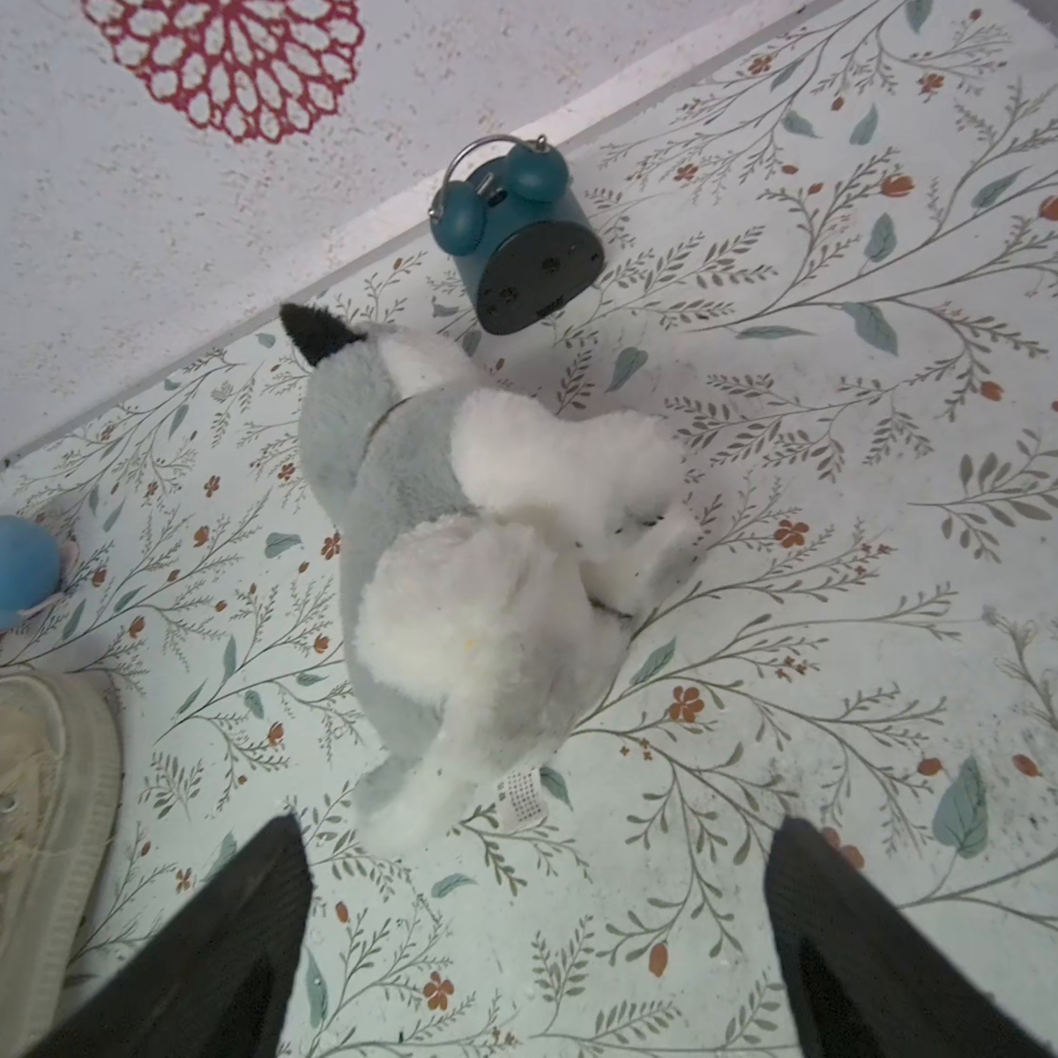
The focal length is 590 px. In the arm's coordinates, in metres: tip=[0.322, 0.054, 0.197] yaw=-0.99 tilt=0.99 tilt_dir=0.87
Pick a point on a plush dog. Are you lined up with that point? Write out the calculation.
Plush dog: at (519, 526)
Going straight down, the gripper lands at: (714, 845)
Error right in the picture ≈ -0.035 m
Error up in the picture ≈ 0.089 m
Picture right, in the arm's axes = (cos(yaw), sin(yaw)) = (cos(-0.99), sin(-0.99)) = (0.549, -0.836)
Picture up, in the arm's axes = (-sin(yaw), cos(yaw)) = (0.836, 0.549)
Move = error right × picture right + error up × picture up = -0.035 × (0.549, -0.836) + 0.089 × (0.836, 0.549) = (0.055, 0.078) m
Goal = tip + move = (0.322, 0.054) + (0.055, 0.078) = (0.377, 0.132) m
Distance to move = √(0.055² + 0.078²) = 0.095 m
Lined up (within 0.02 m)? 0.095 ≥ 0.02, so no
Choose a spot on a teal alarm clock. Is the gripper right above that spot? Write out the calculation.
Teal alarm clock: at (507, 222)
Going straight down, the gripper lands at: (714, 845)
Error right in the picture ≈ -0.064 m
Error up in the picture ≈ 0.284 m
Picture right, in the arm's axes = (cos(yaw), sin(yaw)) = (cos(-0.99), sin(-0.99)) = (0.549, -0.836)
Picture up, in the arm's axes = (-sin(yaw), cos(yaw)) = (0.836, 0.549)
Move = error right × picture right + error up × picture up = -0.064 × (0.549, -0.836) + 0.284 × (0.836, 0.549) = (0.202, 0.209) m
Goal = tip + move = (0.322, 0.054) + (0.202, 0.209) = (0.524, 0.263) m
Distance to move = √(0.202² + 0.209²) = 0.291 m
Lined up (within 0.02 m)? 0.291 ≥ 0.02, so no
